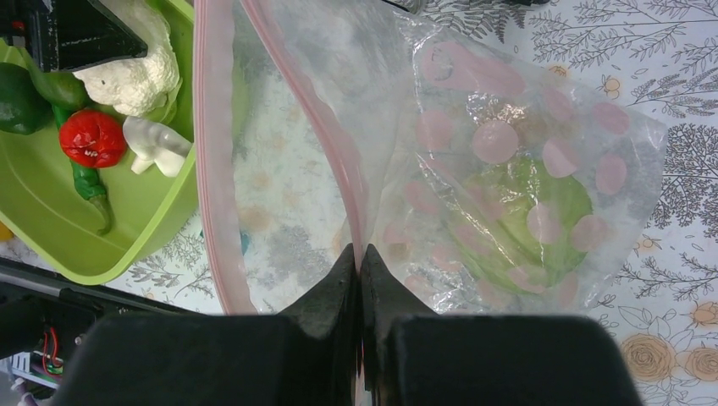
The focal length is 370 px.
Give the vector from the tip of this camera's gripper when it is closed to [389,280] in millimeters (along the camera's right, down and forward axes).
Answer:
(8, 2, -45)

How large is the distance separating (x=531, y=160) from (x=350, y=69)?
0.608 feet

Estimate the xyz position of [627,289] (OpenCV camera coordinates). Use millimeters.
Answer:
(216, 67, 294)

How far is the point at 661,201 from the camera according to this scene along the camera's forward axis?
28.7 cm

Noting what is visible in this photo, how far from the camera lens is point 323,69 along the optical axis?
0.356 m

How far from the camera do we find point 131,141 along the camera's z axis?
1.168 ft

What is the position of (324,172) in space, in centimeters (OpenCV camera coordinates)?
(-3.7, -3.3, 35.8)

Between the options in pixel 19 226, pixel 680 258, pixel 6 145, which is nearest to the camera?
pixel 680 258

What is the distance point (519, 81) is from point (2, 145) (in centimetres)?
56.5

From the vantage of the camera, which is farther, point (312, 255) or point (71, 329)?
point (71, 329)

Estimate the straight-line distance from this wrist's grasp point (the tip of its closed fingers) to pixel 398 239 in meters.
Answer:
0.196

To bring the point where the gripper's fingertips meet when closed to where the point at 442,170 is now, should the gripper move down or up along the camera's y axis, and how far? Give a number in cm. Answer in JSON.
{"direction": "up", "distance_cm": 5.1}

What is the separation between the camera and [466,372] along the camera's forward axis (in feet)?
0.101

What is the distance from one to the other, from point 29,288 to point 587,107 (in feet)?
2.135

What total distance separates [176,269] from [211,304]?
0.189ft

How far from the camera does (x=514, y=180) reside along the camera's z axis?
0.316m

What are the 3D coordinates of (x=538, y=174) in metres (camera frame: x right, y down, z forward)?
(0.150, -0.028, 0.311)

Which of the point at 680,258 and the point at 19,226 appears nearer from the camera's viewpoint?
the point at 680,258

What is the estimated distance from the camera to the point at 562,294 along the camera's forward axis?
31.4 cm

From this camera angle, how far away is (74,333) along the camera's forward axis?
1.438 feet

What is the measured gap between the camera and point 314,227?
0.362 metres

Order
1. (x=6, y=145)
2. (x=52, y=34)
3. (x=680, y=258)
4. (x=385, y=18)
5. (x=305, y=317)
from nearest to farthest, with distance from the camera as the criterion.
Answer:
(x=305, y=317) < (x=52, y=34) < (x=680, y=258) < (x=385, y=18) < (x=6, y=145)

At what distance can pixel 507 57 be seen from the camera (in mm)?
312

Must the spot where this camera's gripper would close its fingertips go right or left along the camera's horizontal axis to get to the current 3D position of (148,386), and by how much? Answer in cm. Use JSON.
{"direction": "left", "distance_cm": 1.7}

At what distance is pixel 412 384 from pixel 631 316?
34.8 cm

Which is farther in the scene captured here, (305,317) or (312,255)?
(312,255)

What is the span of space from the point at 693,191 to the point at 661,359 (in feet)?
0.446
